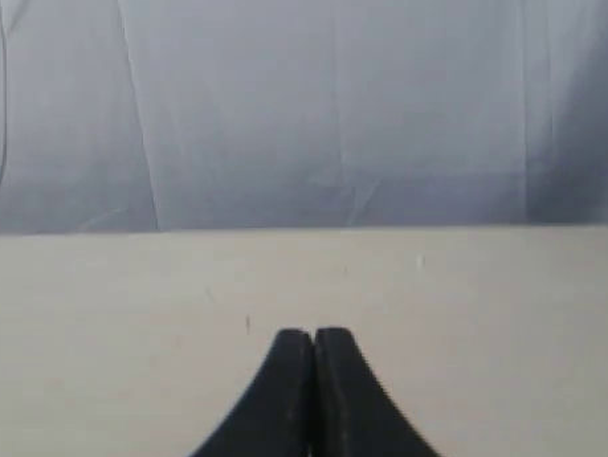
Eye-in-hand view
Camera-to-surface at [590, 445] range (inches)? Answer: 16.4 inches
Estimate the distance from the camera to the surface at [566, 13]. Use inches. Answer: 27.6 inches
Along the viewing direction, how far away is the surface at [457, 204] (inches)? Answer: 31.7 inches
